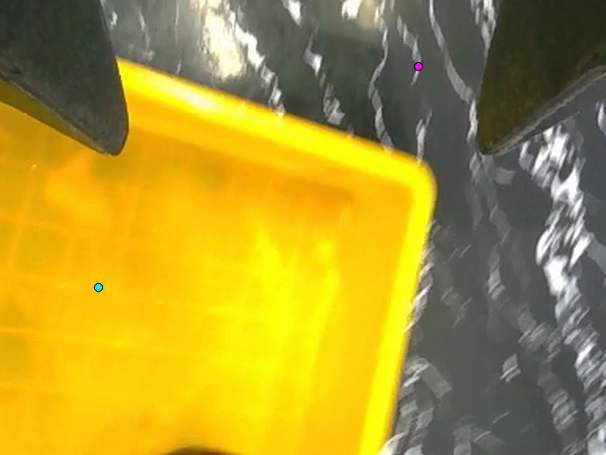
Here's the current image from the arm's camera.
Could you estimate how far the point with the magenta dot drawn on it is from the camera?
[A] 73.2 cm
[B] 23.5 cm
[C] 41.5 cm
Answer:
C
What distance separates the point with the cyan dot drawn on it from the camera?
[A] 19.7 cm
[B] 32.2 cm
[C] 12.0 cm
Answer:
B
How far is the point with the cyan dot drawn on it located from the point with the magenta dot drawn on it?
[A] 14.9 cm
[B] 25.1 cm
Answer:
B
